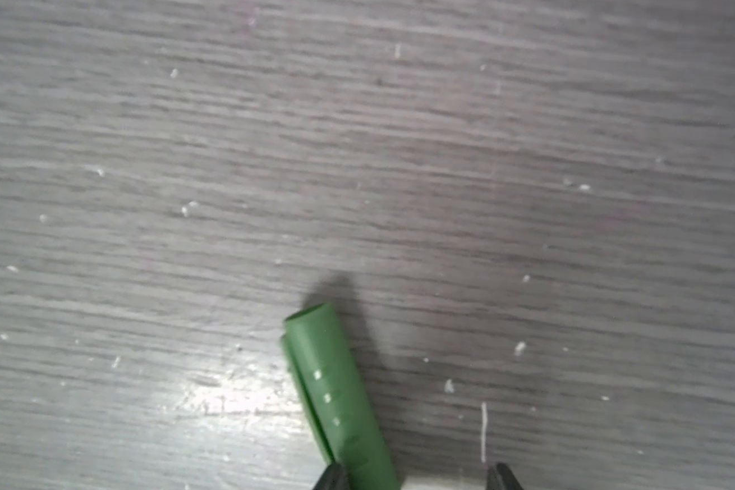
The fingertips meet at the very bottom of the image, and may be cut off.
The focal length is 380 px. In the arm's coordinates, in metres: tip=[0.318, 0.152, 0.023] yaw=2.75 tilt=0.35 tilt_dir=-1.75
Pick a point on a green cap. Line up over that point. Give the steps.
Green cap: at (325, 373)
Where the gripper would land: (429, 455)
Gap right in the image ≈ -0.025 m
Gap up in the image ≈ 0.026 m
Image right, in the arm's axes = (cos(yaw), sin(yaw)) = (cos(2.75), sin(2.75)) = (-0.924, 0.382)
Image up, in the arm's axes = (-sin(yaw), cos(yaw)) = (-0.382, -0.924)
Move = gap right × image right + gap up × image up = -0.025 × (-0.924, 0.382) + 0.026 × (-0.382, -0.924) = (0.013, -0.034) m
New position = tip + move = (0.318, 0.152) + (0.013, -0.034) = (0.331, 0.118) m
Length of the move = √(0.013² + (-0.034)²) = 0.036 m
Already lined up (within 0.02 m)? 0.036 ≥ 0.02, so no
